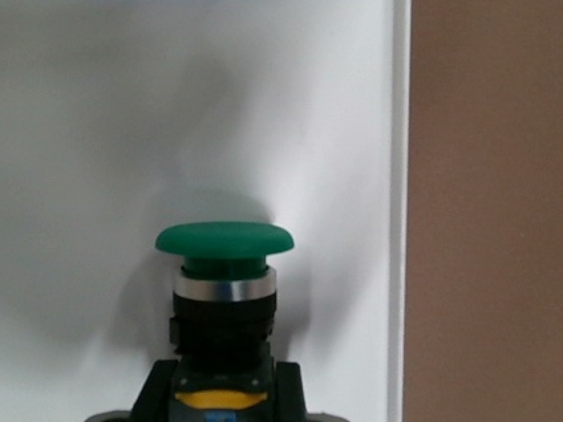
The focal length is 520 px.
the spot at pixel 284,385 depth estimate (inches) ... 5.5
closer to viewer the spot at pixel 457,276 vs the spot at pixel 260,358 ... spot at pixel 260,358
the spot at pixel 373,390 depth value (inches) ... 7.7
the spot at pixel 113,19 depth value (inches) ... 6.3
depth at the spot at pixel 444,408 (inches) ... 8.2
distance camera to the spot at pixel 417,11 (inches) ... 7.2
